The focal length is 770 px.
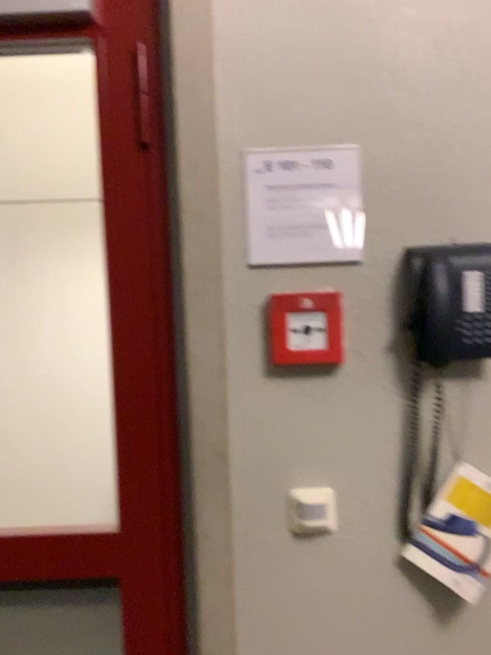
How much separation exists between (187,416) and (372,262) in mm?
454

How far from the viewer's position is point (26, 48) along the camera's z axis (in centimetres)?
153

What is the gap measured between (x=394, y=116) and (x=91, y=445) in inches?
129

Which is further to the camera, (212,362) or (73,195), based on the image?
(73,195)

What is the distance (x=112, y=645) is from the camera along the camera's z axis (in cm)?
340

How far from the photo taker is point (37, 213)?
4229 mm

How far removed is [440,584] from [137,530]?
0.60m

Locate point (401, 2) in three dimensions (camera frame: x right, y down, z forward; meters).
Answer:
(0.29, -0.60, 1.42)

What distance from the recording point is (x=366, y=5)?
1.43 m

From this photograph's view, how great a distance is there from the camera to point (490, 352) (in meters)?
1.42

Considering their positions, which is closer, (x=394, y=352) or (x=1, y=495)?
(x=394, y=352)

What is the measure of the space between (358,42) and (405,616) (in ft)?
3.58

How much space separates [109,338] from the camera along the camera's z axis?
4.94 feet

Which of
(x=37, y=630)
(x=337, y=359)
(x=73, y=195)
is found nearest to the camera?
(x=337, y=359)

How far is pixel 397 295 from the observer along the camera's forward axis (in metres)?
1.41

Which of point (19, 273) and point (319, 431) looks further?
point (19, 273)

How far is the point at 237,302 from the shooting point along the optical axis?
145 cm

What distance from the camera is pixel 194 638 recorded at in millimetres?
1464

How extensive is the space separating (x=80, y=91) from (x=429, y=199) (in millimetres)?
3178

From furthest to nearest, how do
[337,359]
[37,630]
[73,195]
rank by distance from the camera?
[73,195], [37,630], [337,359]

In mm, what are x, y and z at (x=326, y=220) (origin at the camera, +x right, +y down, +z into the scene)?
(152, -200, 1438)

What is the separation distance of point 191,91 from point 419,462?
0.81m

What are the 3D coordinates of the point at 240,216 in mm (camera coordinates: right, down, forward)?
(-8, -206, 1441)
